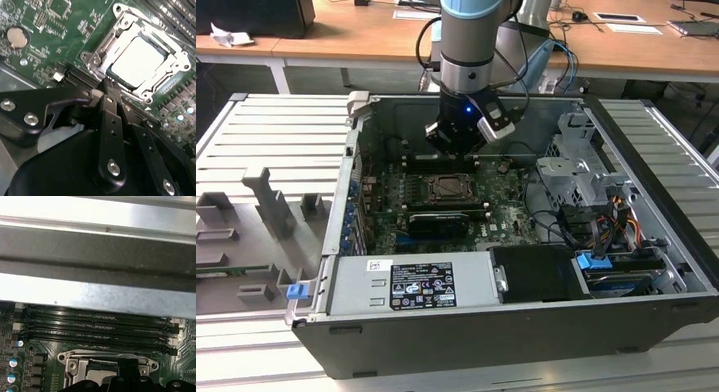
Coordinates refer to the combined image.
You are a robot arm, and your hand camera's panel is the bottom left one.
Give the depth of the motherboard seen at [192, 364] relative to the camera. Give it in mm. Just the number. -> 185
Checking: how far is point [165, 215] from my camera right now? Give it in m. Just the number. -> 0.221
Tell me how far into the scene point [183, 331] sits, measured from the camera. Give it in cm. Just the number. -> 18.8
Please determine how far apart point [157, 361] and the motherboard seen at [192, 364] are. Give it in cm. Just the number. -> 3.7
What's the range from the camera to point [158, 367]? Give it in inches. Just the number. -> 7.3
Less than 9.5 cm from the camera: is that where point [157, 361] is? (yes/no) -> no
